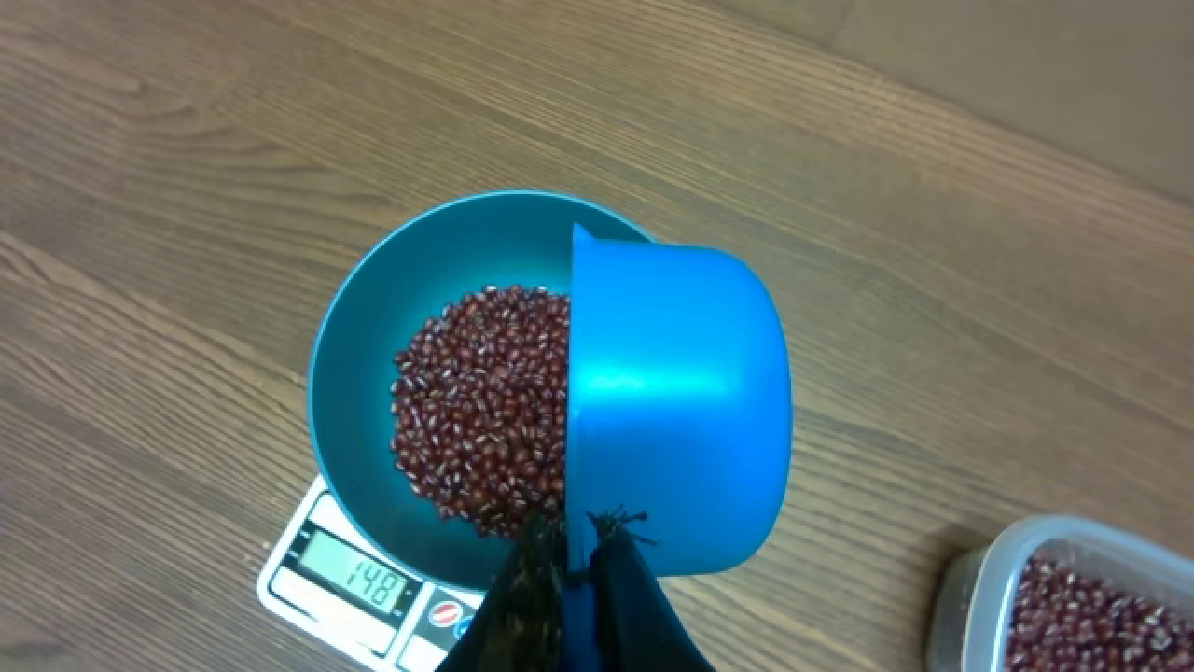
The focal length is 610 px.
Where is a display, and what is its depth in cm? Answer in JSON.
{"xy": [355, 572], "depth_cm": 29.6}
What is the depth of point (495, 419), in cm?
28.3
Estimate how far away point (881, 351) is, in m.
0.37
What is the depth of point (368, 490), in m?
0.25
